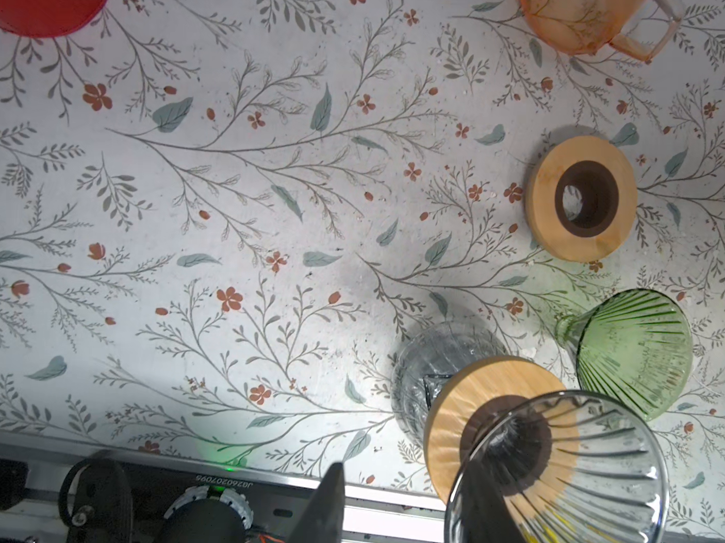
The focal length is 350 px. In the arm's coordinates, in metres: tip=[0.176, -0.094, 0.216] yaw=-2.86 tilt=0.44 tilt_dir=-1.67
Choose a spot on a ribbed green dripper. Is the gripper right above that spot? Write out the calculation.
Ribbed green dripper: pixel (627, 343)
Going straight down, the gripper lands at: (357, 332)
Gap right in the picture ≈ 0.227 m
Gap up in the picture ≈ -0.010 m
Picture right, in the arm's axes = (cos(yaw), sin(yaw)) = (cos(-2.86), sin(-2.86)) = (-0.961, -0.278)
Picture up, in the arm's axes = (-sin(yaw), cos(yaw)) = (0.278, -0.961)
Move = gap right * picture right + gap up * picture up = 0.227 * (-0.961, -0.278) + (-0.010) * (0.278, -0.961) = (-0.221, -0.053) m
New position = tip + move = (0.176, -0.094) + (-0.221, -0.053) = (-0.045, -0.147) m
Length of the move = sqrt((-0.221)^2 + (-0.053)^2) = 0.227 m
Lined up (within 0.02 m)? 0.227 >= 0.02, so no
